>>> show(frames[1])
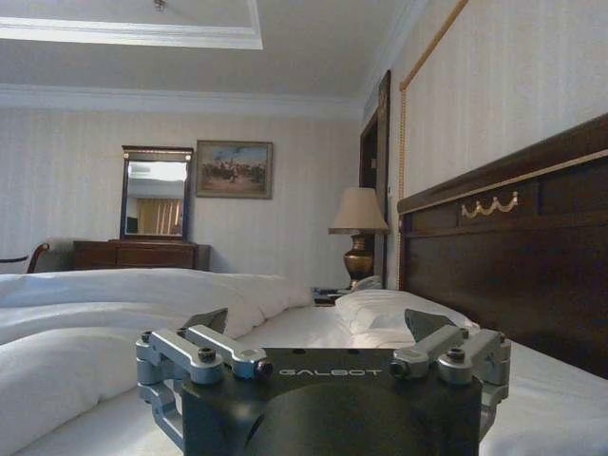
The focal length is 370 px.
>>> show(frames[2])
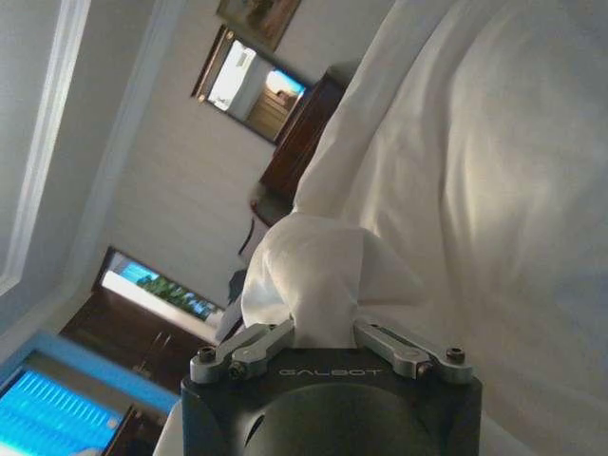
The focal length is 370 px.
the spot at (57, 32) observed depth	253 cm
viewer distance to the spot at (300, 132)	318 cm
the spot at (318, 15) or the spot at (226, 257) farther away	the spot at (226, 257)
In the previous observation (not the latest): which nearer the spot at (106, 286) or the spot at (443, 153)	the spot at (106, 286)
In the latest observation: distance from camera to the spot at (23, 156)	294 cm
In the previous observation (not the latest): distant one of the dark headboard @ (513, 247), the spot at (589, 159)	the dark headboard @ (513, 247)
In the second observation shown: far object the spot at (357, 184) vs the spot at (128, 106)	the spot at (128, 106)
